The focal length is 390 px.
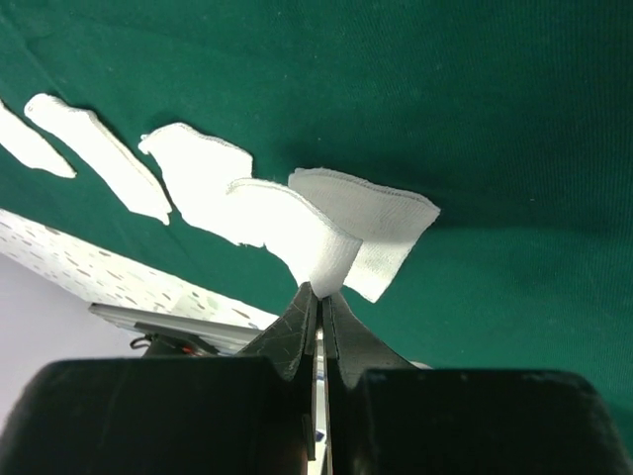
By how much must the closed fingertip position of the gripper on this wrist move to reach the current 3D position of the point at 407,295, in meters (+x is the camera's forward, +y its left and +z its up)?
(0.032, -0.040, -0.006)

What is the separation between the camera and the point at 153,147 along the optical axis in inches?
6.22

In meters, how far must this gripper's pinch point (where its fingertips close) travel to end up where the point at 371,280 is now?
0.03

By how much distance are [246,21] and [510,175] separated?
78 mm

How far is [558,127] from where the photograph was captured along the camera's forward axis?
8.6cm

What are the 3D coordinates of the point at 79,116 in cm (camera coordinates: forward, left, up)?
(16.1, 10.2, 5.3)

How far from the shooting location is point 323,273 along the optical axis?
124mm

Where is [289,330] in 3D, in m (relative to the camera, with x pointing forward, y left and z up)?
(0.095, 0.009, -0.021)

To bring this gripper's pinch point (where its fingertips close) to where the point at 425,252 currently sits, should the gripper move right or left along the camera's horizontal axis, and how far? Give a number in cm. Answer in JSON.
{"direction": "right", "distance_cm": 4.0}

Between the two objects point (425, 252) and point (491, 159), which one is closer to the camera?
point (491, 159)

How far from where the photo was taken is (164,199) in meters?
0.20

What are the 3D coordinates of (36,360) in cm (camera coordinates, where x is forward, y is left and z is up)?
(70.8, 53.1, -21.6)

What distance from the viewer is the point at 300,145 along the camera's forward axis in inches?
4.93

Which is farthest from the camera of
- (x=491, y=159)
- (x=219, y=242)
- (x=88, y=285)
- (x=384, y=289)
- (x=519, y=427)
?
(x=88, y=285)

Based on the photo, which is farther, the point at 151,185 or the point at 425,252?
the point at 151,185

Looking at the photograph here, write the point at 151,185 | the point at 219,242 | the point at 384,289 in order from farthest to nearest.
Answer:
the point at 219,242 > the point at 151,185 > the point at 384,289

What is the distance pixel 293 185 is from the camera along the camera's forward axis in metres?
0.14

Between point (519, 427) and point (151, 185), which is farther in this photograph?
point (151, 185)

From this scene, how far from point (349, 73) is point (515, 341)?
0.472 ft

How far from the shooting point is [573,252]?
0.380 ft

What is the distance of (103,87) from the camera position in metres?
0.14

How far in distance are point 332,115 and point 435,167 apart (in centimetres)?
3.3

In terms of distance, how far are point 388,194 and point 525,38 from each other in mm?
61

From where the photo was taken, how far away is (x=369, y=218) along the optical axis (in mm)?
139

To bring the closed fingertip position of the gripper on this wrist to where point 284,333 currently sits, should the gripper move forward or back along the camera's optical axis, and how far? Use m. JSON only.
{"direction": "back", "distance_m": 0.056}

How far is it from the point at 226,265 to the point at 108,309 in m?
0.56

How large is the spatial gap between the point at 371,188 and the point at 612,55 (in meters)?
0.07
